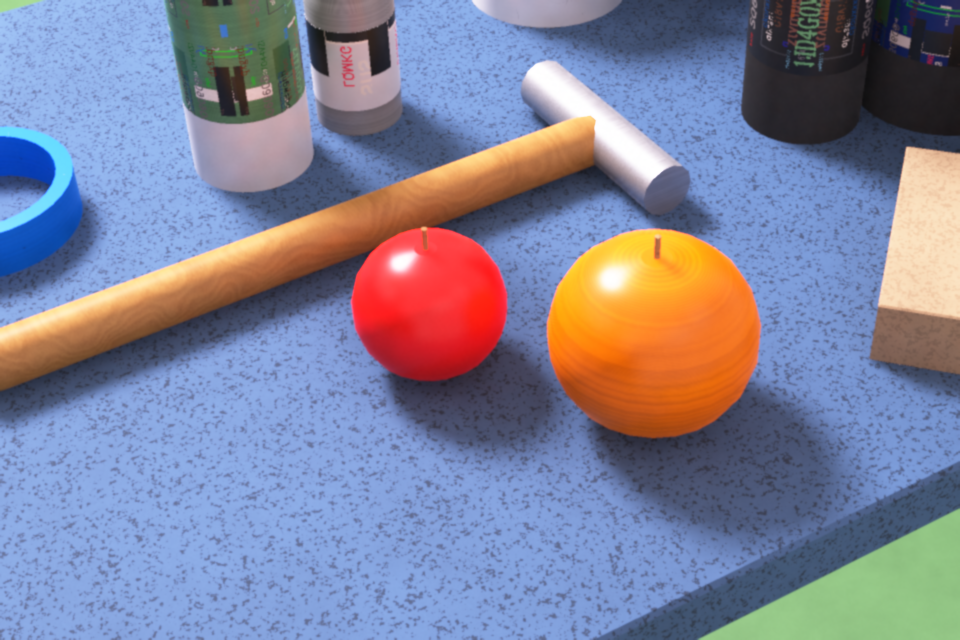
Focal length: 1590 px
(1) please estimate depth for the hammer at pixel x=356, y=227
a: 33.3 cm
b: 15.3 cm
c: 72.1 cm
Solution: c
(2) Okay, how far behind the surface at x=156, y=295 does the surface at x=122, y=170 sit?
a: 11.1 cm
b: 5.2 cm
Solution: a
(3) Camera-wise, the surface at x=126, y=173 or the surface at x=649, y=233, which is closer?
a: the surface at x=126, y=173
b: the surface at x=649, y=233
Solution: b
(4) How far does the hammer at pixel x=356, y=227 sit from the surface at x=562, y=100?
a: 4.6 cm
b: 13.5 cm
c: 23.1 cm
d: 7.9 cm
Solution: b
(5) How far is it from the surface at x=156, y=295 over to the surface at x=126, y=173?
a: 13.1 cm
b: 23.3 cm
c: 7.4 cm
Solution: a
